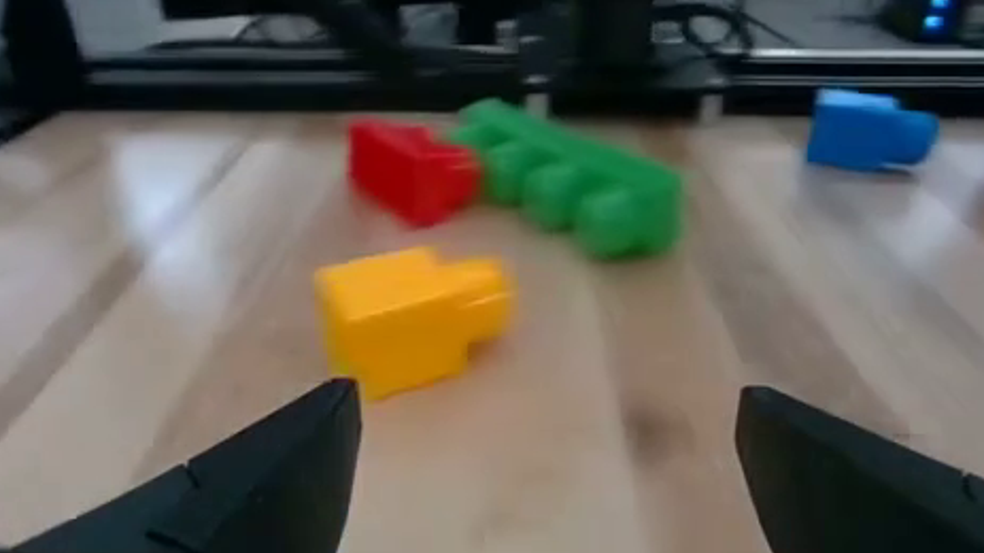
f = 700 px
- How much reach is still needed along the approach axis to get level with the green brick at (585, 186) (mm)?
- Around 192 mm forward.
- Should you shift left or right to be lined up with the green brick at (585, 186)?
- Right, as far as I can tell.
